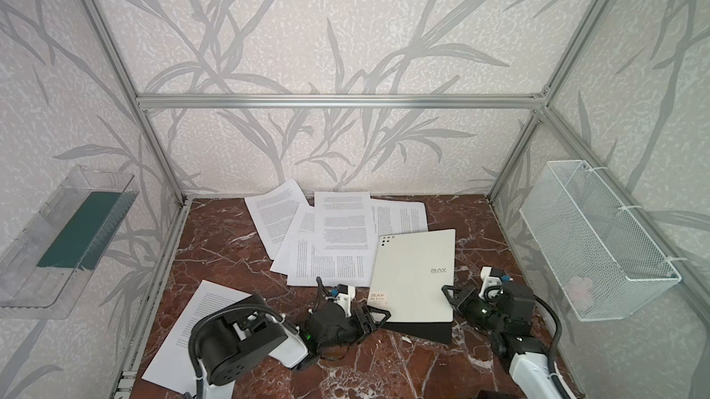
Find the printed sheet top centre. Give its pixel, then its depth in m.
(342, 221), 1.163 m
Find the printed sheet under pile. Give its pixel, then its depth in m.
(301, 221), 1.159 m
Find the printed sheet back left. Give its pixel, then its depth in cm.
(273, 206), 121.5 cm
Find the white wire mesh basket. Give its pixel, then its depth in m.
(599, 266), 0.789 m
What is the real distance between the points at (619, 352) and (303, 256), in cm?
83.3
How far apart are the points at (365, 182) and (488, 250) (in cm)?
48.4
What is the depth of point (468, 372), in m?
0.843
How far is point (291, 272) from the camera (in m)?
1.029
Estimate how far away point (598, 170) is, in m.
0.780
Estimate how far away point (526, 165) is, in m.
1.094
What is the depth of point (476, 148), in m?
1.128
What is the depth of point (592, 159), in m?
0.809
